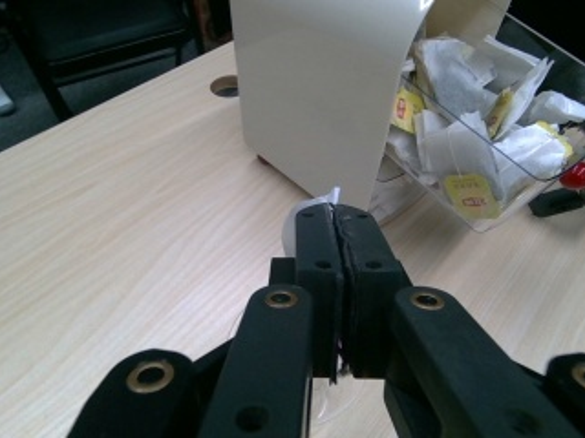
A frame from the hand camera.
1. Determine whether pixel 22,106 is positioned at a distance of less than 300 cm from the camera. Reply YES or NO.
YES
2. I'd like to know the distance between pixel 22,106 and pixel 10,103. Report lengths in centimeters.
6.4 cm
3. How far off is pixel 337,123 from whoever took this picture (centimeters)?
27.9 cm
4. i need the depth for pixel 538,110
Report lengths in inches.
10.2 in
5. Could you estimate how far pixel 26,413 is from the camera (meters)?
0.261 m
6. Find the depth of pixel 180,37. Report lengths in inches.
43.1 in
